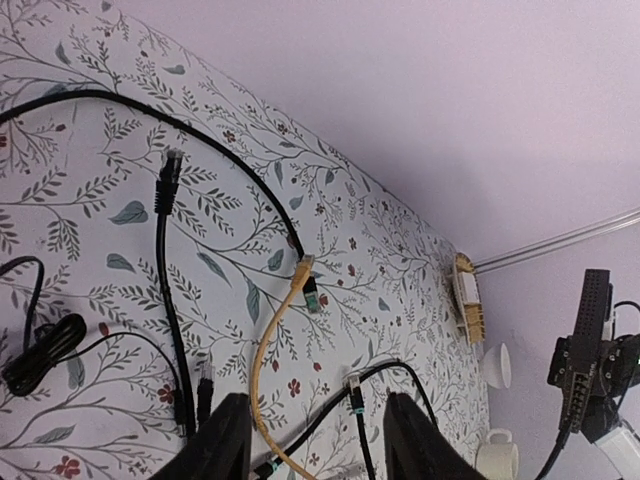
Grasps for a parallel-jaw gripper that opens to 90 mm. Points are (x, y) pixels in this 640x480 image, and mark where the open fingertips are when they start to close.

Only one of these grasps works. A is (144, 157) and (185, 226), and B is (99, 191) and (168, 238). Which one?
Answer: A

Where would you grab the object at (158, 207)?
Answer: [[141, 215], [176, 205]]

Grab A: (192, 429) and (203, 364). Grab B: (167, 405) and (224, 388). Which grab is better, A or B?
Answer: B

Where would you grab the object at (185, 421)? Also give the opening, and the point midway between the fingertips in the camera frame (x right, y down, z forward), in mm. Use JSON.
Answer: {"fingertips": [[167, 391], [222, 378]], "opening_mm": 48, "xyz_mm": [-88, 109, 223]}

